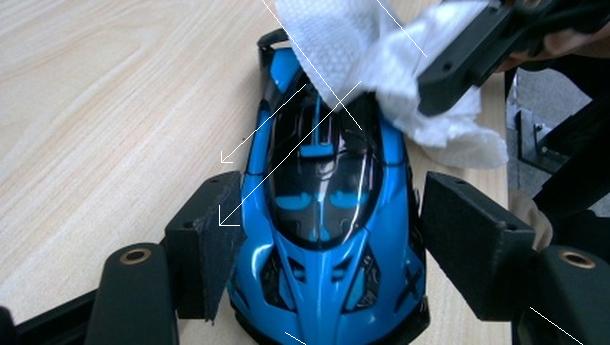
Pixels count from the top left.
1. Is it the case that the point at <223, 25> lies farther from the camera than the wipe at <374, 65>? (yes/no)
Yes
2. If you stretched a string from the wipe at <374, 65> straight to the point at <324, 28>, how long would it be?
Approximately 5.7 centimetres
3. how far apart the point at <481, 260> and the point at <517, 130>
Approximately 148.1 centimetres
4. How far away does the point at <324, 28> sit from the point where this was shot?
Approximately 14.4 centimetres
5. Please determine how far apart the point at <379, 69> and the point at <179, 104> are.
Approximately 11.2 centimetres
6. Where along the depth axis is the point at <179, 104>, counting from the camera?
Approximately 16.5 centimetres
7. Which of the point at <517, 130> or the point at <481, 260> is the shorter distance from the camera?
The point at <481, 260>
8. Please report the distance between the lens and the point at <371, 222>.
Approximately 9.0 centimetres
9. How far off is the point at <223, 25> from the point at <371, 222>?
Approximately 18.0 centimetres
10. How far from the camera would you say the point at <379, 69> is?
Approximately 9.9 centimetres
